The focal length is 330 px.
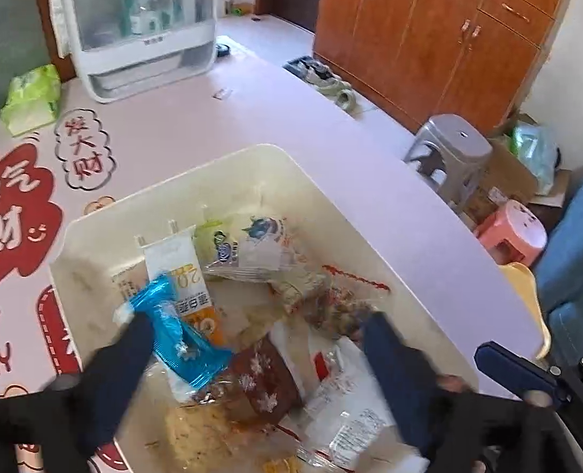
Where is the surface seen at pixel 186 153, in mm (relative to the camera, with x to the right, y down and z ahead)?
(-142, -114, 421)

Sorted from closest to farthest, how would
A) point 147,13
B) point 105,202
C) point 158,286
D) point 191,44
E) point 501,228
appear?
point 158,286 → point 105,202 → point 147,13 → point 191,44 → point 501,228

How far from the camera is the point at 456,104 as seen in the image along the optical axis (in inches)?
57.78

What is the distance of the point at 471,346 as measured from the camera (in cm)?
32.2

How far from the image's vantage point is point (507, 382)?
132 millimetres

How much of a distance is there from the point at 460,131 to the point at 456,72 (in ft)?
1.544

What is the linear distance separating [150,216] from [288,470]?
0.844 feet

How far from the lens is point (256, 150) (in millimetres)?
318

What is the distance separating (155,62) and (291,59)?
1.930m

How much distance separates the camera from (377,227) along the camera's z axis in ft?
1.295

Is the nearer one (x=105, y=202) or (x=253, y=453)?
(x=253, y=453)

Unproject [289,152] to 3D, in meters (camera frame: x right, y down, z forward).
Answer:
(-0.001, -0.118, 0.450)

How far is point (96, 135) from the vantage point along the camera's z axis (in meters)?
0.421

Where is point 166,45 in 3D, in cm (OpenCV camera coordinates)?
(-19.3, -30.9, 43.6)

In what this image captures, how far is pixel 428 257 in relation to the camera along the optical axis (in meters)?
0.383

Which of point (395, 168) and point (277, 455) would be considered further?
point (395, 168)

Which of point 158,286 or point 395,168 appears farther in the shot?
point 395,168

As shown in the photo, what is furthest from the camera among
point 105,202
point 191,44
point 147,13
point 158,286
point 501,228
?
point 501,228

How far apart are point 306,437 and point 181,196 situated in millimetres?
239

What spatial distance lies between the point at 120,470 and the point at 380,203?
419 millimetres

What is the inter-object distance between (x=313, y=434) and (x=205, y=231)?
223mm

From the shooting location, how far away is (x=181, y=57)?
50.1 cm

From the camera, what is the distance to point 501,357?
13.7 centimetres
